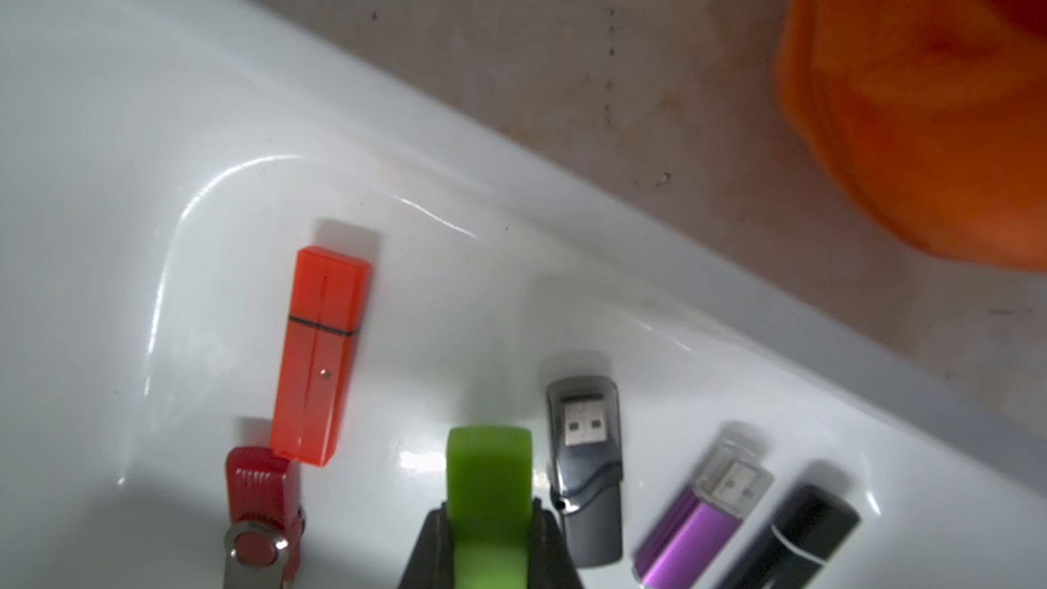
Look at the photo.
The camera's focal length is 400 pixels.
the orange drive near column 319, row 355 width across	0.7 in
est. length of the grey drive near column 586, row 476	2.1 in
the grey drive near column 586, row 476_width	0.8 in
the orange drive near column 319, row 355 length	2.2 in
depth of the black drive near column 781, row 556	4.9 in
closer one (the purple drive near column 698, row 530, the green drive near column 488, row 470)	The green drive
